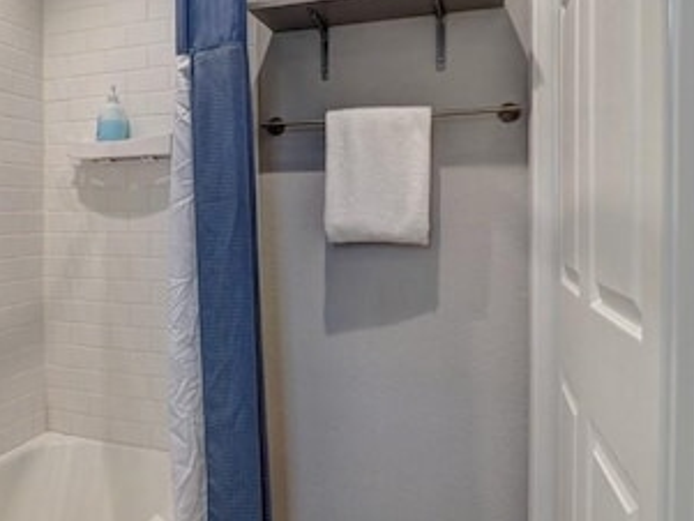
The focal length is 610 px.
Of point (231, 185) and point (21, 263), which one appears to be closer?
point (231, 185)

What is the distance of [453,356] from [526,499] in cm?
42

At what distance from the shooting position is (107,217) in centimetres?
199

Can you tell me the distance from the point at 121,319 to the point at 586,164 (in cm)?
147

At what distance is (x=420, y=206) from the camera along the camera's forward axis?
69.0 inches

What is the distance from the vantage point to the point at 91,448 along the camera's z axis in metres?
2.01

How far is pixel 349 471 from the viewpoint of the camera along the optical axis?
77.4 inches

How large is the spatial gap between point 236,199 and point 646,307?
3.25 feet

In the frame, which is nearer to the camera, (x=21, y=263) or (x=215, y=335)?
(x=215, y=335)

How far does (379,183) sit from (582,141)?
0.58 metres

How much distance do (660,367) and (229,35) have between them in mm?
1227

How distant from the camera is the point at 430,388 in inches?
75.1

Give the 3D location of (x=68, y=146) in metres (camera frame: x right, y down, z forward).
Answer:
(-0.99, -0.40, 1.96)

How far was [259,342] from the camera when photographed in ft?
5.48

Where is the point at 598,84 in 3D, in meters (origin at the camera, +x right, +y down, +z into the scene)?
(0.39, -0.30, 1.12)

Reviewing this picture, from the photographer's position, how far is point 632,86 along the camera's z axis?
879mm

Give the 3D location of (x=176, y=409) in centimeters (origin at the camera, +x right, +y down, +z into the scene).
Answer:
(-47, 40, 161)

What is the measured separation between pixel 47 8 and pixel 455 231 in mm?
1603

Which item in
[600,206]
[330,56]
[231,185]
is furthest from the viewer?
[330,56]

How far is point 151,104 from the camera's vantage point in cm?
192

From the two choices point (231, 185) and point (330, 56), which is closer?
point (231, 185)

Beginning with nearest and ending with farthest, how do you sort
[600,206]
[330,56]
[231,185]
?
[600,206]
[231,185]
[330,56]

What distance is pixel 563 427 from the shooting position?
63.5 inches
